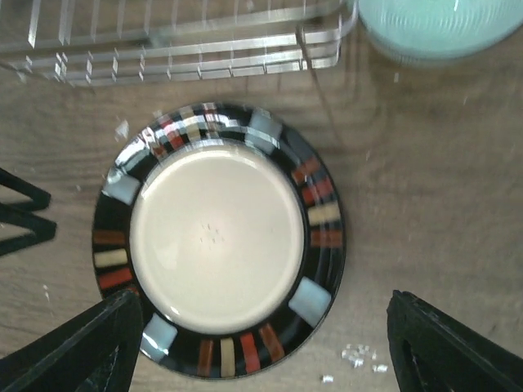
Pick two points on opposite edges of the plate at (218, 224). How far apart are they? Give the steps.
Real size ≈ 22.1 cm
Edge pixels: (142, 130), (297, 348)
Size in pixels = √((297 - 142)² + (348 - 130)²) = 267 px
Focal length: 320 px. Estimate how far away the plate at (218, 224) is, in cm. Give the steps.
Depth = focal length × real size / size in pixels = 320 × 22.1 / 267 = 26.5 cm
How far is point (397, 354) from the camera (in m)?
0.09
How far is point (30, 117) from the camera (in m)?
0.36
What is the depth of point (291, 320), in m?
0.24
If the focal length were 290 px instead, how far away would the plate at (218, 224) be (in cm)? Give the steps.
Depth = focal length × real size / size in pixels = 290 × 22.1 / 267 = 24.0 cm
